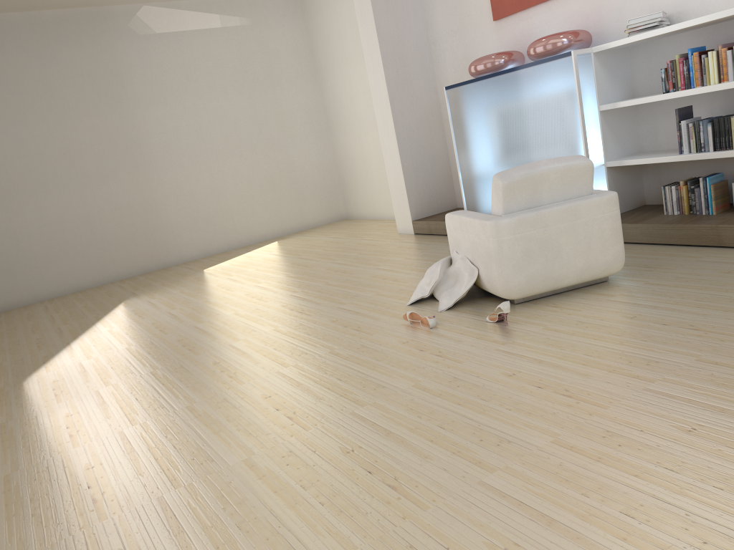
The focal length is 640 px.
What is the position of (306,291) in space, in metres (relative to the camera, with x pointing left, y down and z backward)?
(0.55, 0.15, -5.72)

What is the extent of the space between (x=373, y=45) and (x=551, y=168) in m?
3.99

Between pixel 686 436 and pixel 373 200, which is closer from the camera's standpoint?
pixel 686 436

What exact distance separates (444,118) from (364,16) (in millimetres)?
1483

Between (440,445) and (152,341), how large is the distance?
322 centimetres

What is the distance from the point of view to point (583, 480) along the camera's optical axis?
2075mm

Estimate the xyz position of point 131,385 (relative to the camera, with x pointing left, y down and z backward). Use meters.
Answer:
(1.49, 0.70, -4.03)

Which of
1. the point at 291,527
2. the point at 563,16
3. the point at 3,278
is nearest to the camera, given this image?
the point at 291,527

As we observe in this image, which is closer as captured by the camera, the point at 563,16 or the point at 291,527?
the point at 291,527

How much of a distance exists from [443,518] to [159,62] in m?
8.38

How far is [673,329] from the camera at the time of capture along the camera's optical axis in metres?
3.16

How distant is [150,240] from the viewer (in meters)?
8.98

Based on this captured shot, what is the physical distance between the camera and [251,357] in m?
4.10

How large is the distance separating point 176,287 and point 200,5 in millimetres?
4369

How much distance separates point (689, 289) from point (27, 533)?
354 centimetres

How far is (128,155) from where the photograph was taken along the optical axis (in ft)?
28.7

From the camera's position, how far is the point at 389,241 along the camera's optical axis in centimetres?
744

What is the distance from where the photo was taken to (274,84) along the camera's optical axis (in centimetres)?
971

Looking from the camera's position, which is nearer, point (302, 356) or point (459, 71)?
point (302, 356)

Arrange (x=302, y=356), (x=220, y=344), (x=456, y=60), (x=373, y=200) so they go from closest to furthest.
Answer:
(x=302, y=356)
(x=220, y=344)
(x=456, y=60)
(x=373, y=200)

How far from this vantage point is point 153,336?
5187mm

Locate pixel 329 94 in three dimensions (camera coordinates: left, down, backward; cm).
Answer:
(58, -279, -984)

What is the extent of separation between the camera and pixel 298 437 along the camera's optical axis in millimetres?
2807
